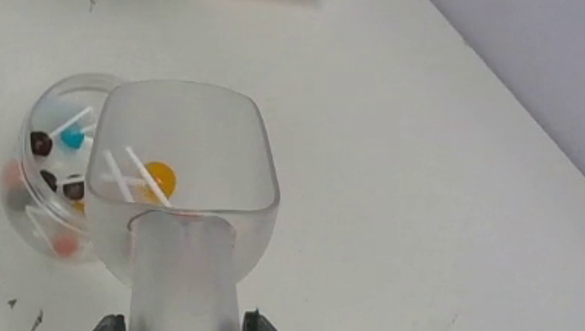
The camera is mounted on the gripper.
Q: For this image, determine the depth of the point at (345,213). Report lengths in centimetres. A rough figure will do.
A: 47 centimetres
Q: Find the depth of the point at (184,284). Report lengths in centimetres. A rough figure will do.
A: 15 centimetres
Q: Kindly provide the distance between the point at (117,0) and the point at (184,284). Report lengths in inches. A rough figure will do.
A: 13 inches
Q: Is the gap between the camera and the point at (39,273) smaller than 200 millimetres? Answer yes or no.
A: no
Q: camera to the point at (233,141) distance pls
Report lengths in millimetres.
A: 200 millimetres
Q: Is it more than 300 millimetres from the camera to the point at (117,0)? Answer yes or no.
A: yes
